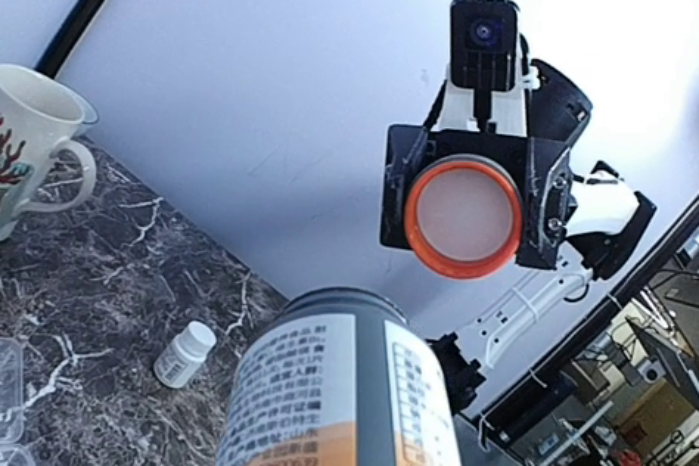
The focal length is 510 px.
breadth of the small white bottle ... 3.3 cm
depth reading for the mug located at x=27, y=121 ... 32.5 cm
